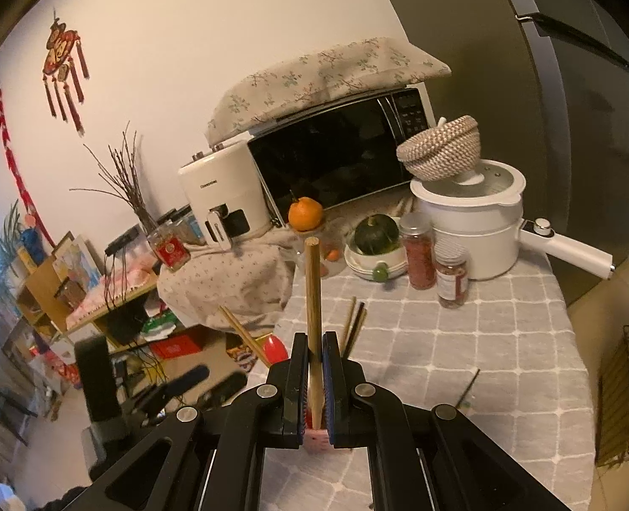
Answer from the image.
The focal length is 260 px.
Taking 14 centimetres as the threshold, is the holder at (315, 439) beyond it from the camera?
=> Yes
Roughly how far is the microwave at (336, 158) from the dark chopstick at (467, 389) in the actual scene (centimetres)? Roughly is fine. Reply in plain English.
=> ~55 centimetres
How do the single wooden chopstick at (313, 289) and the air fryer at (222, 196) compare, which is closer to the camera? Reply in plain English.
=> Pretty sure it's the single wooden chopstick.
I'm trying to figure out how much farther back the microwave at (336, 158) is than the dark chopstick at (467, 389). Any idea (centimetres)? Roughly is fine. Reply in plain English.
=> Something like 31 centimetres.
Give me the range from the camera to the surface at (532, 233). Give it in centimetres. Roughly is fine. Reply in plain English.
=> Roughly 33 centimetres from the viewpoint.
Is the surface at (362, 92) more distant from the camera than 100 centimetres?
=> No
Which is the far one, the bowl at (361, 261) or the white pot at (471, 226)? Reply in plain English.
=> Looks like the bowl.
